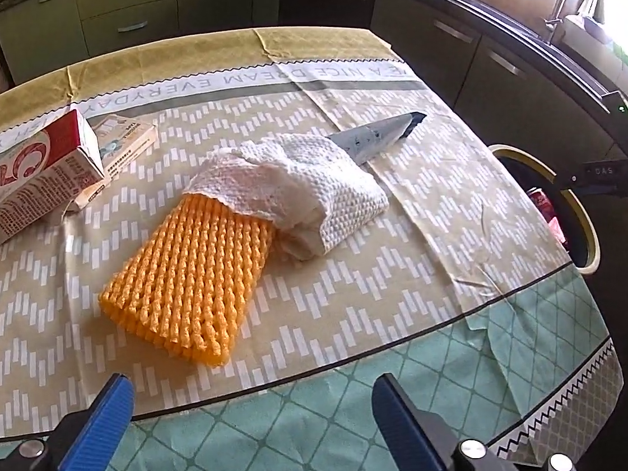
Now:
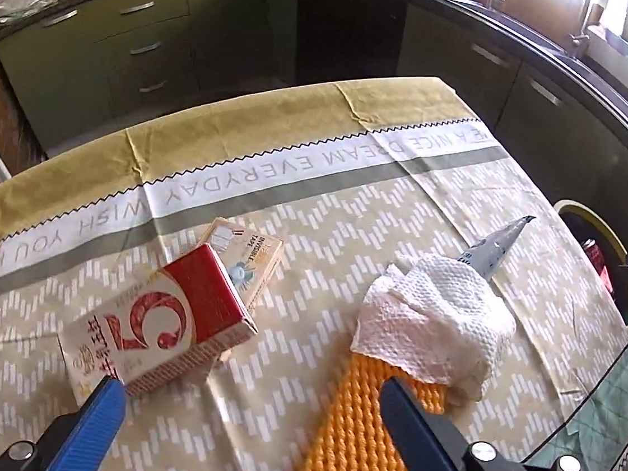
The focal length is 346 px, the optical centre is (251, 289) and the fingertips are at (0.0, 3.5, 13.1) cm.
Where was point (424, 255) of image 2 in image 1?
[285, 135]
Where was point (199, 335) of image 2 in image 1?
[48, 162]
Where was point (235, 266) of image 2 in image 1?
[110, 142]
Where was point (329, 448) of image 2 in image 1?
[134, 263]
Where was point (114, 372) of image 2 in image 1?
out of view
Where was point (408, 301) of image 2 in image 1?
[245, 156]
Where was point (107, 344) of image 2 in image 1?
out of view
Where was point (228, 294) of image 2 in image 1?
[75, 134]
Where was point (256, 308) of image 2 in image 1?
[120, 173]
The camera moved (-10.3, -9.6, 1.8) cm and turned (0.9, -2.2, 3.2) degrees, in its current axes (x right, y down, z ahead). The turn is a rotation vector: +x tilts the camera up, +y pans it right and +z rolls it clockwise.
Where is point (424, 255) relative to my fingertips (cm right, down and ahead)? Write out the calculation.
Same point in image 1: (285, 135)
Lens distortion: too large to triangulate
Depth ≈ 23.9 cm
Right of the camera ≈ 13.2 cm
Down from the camera ≈ -2.6 cm
From the fingertips = (right, down, depth) - fingertips = (13.2, -2.6, 23.9) - (0.0, 3.5, 13.1) = (13.2, -6.1, 10.8) cm
Would closing now pinch that exact spot? no
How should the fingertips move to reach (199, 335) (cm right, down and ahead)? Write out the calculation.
Same point in image 1: (48, 162)
Lens distortion: too large to triangulate
Depth ≈ 17.5 cm
Right of the camera = (x - centre x) * depth / focal length = (199 - 251) * 17.5 / 346 = -2.6 cm
Down from the camera = (y - centre y) * depth / focal length = (335 - 289) * 17.5 / 346 = 2.3 cm
From the fingertips = (right, down, depth) - fingertips = (-2.6, 2.3, 17.5) - (0.0, 3.5, 13.1) = (-2.6, -1.2, 4.4) cm
Would closing now pinch that exact spot? no
